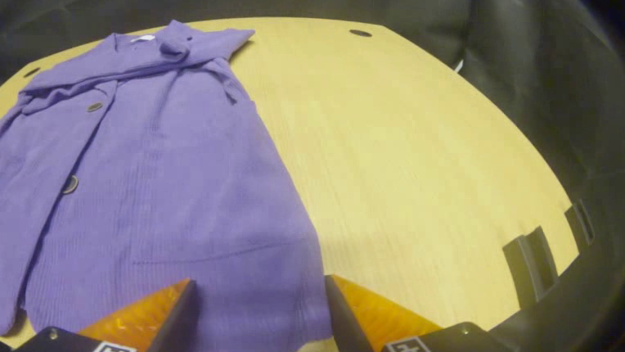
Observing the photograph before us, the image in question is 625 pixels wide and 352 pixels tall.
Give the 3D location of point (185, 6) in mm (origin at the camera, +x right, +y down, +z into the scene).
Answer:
(-297, -510, 488)

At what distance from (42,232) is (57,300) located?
0.227ft

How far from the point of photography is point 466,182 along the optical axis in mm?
227

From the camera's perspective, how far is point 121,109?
0.763 ft

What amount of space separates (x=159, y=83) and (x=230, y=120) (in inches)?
5.51

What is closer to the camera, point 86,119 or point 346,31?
point 86,119

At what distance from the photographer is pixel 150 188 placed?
0.172 meters

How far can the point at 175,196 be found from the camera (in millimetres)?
171

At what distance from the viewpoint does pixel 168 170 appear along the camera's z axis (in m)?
0.186

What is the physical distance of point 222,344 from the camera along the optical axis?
112 millimetres

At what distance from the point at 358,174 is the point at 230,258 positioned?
12.4 centimetres

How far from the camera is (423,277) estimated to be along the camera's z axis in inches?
6.25

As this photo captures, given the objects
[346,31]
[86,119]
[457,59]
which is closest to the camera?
[86,119]

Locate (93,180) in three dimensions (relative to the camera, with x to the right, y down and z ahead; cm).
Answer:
(-18.2, 0.4, 16.5)

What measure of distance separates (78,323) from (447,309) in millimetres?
246

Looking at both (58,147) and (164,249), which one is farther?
(58,147)

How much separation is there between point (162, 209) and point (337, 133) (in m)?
0.172

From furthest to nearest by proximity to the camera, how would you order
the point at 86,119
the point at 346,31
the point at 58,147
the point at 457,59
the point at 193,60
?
the point at 457,59 > the point at 346,31 > the point at 193,60 > the point at 86,119 > the point at 58,147

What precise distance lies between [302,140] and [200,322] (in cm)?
18.2

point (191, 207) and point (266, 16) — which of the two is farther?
point (266, 16)

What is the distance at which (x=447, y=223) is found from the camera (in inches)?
7.57

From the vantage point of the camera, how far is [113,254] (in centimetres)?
13.0

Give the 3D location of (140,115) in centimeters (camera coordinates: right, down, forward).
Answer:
(-17.7, -7.5, 22.6)
